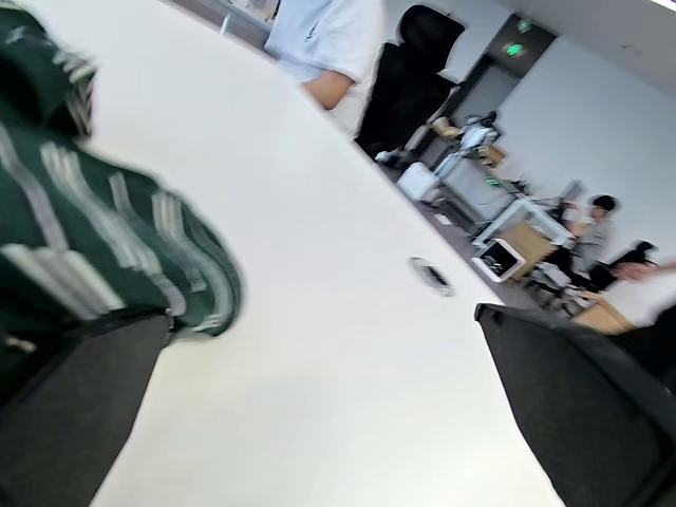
depth of the spot at pixel (149, 461)
Tell me briefly. 107 millimetres, roughly.
How far is the spot at pixel (212, 341) from where the picture was taken? Tell me briefly. Its depth is about 145 millimetres.
At what distance from the camera does the spot at pixel (580, 407) appear? Tell me briefly. I'd estimate 60 millimetres.
Camera-to-spot at pixel (565, 416) range? Tell me briefly. The camera is 64 millimetres from the spot at pixel (565, 416).
Depth of the spot at pixel (507, 392) from the viewer? Tell me briefly. I'd estimate 89 millimetres.
Check: the spot at pixel (546, 405) nearer than 30 millimetres to camera? True or false? False
How far is the spot at pixel (536, 315) from where the picture was taken? Tell me briefly. Around 78 millimetres.
